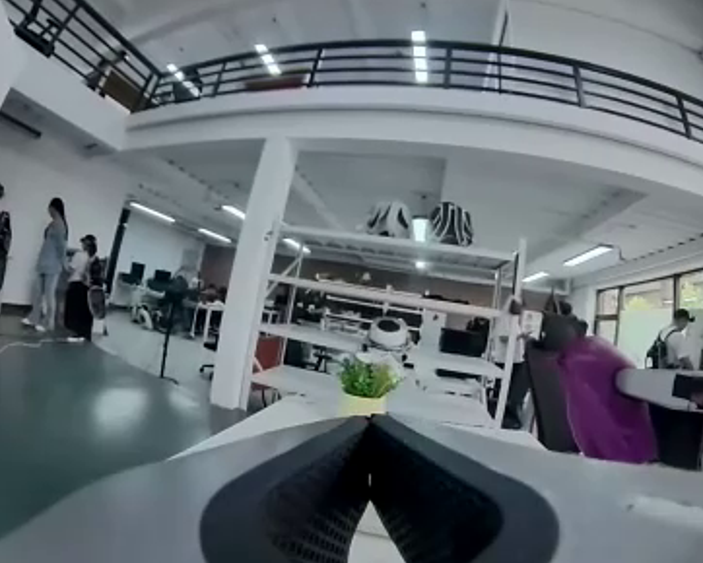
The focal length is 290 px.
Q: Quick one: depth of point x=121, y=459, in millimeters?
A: 1285
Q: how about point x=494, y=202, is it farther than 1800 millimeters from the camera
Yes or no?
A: Yes.
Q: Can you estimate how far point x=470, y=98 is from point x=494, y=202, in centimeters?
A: 162.6
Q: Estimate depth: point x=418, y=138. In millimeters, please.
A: 2066
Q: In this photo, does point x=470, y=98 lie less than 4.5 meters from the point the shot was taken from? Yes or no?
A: Yes.
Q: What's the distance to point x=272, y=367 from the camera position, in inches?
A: 108.1
